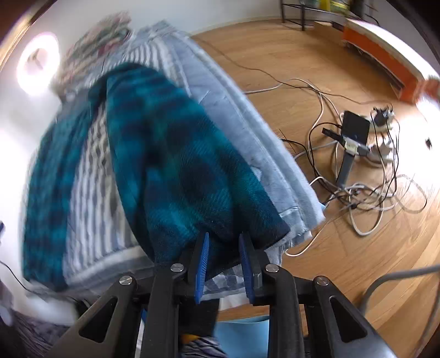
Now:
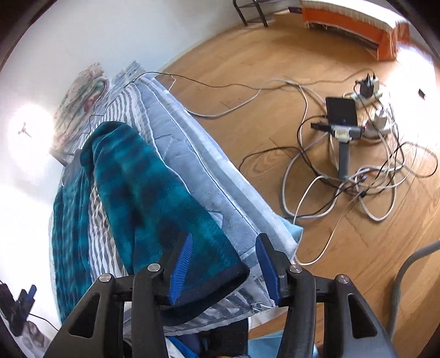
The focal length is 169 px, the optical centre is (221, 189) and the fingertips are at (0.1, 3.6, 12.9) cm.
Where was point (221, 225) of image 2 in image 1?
[259, 182]
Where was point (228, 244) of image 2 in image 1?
[269, 202]
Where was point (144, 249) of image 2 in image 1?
[160, 191]
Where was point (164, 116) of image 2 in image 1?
[200, 69]
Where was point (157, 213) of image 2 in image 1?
[188, 152]
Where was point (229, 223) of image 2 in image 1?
[268, 181]
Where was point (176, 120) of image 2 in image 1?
[214, 76]
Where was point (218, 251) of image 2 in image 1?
[259, 207]
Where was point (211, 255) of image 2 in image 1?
[253, 211]
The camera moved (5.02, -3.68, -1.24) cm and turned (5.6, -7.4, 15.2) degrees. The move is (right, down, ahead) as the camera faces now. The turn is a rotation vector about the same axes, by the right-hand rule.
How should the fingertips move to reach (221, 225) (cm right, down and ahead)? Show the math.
Match in image 1: (259, 182)
Lens distortion: small
With the camera's turn undone = (259, 182) rotated by (-5.6, 7.4, -15.2) degrees = (281, 185)
Disparity in x = 281 − 221 = 60 px
Pixels from centre = 281 − 221 = 60 px
Depth = (focal length × move right − pixels from centre × move ahead) ÷ disparity = (169 × 5.02 − 60 × (-1.24)) ÷ 60 = (848.38 − (-74.4)) ÷ 60 = 922.78 ÷ 60 = 15.4 cm
Right of the camera = (x − centre x) × depth ÷ focal length = (221 − 221) × 15.4 ÷ 169 = 0.0 cm
Down from the camera = (y − centre y) × depth ÷ focal length = (225 − 189) × 15.4 ÷ 169 = 3.3 cm
Offset = (right, down, depth) − fingertips = (0.0, 3.3, 15.4) − (0.1, 3.6, 12.9) = (-0.1, -0.3, 2.5) cm
Is that point where the fingertips would close? no
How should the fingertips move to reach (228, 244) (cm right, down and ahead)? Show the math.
Match in image 1: (269, 202)
Lens distortion: small
With the camera's turn undone = (269, 202) rotated by (-5.6, 7.4, -15.2) degrees = (298, 203)
Disparity in x = 298 − 228 = 70 px
Pixels from centre = 298 − 221 = 77 px
Depth = (focal length × move right − pixels from centre × move ahead) ÷ disparity = (169 × 5.02 − 77 × (-1.24)) ÷ 70 = (848.38 − (-95.48)) ÷ 70 = 943.86 ÷ 70 = 13.5 cm
Right of the camera ≈ 0.6 cm
Down from the camera ≈ 4.6 cm
Offset = (right, down, depth) − fingertips = (0.6, 4.6, 13.5) − (0.1, 3.6, 12.9) = (0.5, 1.0, 0.6) cm
Is that point where the fingertips would close? maybe
